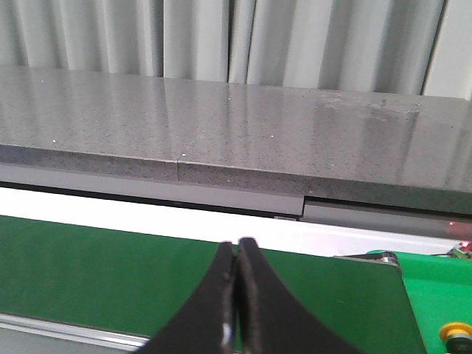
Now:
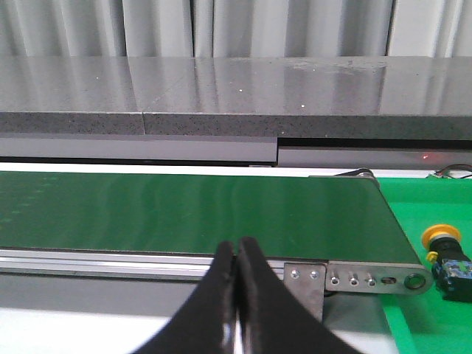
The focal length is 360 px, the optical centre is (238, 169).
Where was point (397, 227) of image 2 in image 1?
[415, 335]
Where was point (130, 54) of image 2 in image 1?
[166, 75]
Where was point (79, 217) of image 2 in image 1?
[116, 288]
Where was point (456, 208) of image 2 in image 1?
out of view
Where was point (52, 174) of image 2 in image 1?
[92, 229]
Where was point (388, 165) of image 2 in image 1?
[413, 231]
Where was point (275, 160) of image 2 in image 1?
[300, 214]
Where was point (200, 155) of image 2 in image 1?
[228, 203]
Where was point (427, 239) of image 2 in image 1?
[445, 334]
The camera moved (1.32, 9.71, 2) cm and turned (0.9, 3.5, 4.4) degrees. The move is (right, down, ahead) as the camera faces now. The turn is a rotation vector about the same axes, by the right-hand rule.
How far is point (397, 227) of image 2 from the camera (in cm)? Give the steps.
In image 1: (415, 335)
Lens distortion: small
Without the rotation = (415, 335) rotated by (-0.9, -3.5, -4.4) degrees = (402, 324)
Parallax in y = 324 - 227 = 97 px
Pixels from centre = 324 - 169 = 155 px
Depth = (focal length * move down - pixels from centre * move ahead) / parallax = (360 * 9.71 - 155 * 2) / 97 = (3495.6 - 310) / 97 = 3185.6 / 97 = 32.8 cm
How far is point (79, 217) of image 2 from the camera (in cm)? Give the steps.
In image 1: (116, 288)
Lens distortion: small
Without the rotation = (116, 288) rotated by (-0.9, -3.5, -4.4) degrees = (100, 307)
Parallax in y = 307 - 217 = 90 px
Pixels from centre = 307 - 169 = 138 px
Depth = (focal length * move down - pixels from centre * move ahead) / parallax = (360 * 9.71 - 138 * 2) / 90 = (3495.6 - 276) / 90 = 3219.6 / 90 = 35.8 cm
